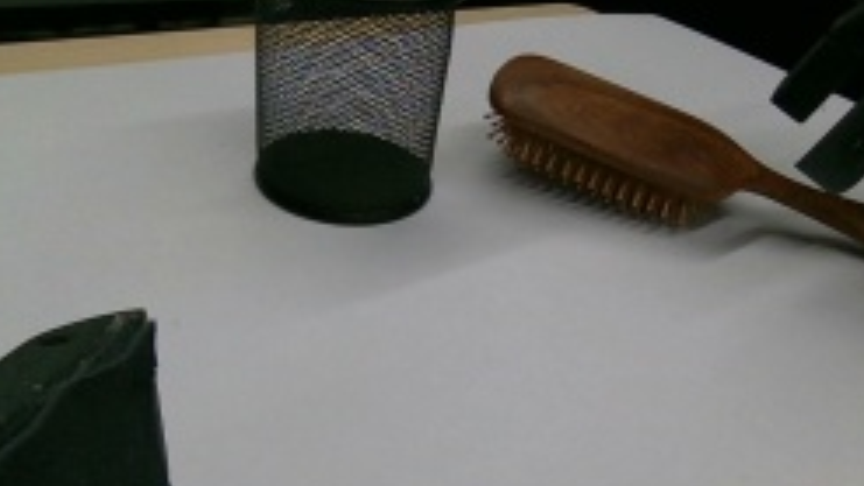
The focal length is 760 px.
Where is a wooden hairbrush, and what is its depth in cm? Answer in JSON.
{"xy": [599, 138], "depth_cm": 36.8}
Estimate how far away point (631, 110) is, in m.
0.38
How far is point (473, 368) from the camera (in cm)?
27.6
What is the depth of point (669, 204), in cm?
37.3
